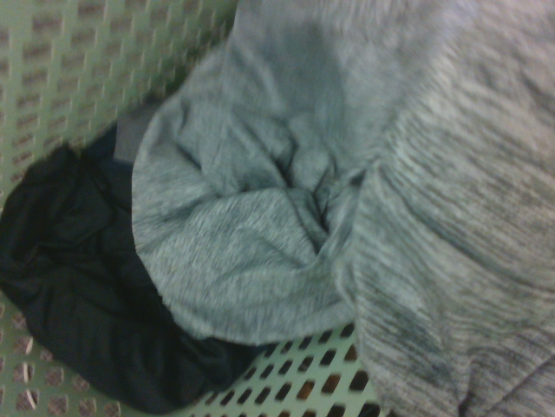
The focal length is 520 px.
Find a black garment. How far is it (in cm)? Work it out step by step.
Position in the image: (88, 287)
Opposite edges: (28, 170), (191, 401)
Size in pixels = sqrt((191 - 28)^2 + (401 - 170)^2) = 283 px
Actual size ≈ 34.1 cm
Depth = focal length * actual size / size in pixels = 520 * 34.1 / 283 = 62.7 cm
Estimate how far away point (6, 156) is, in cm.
54.5
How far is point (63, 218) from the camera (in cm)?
65.2
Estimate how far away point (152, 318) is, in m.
0.659
